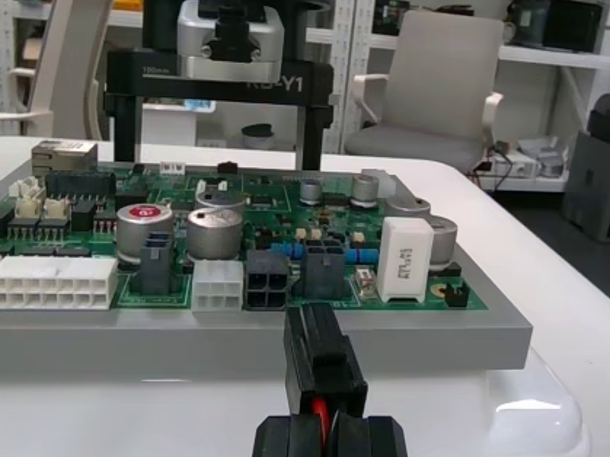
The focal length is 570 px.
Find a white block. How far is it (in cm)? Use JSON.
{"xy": [403, 264], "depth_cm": 17.5}
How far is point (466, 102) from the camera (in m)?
2.08
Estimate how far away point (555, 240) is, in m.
2.75
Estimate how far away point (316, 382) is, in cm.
10.5
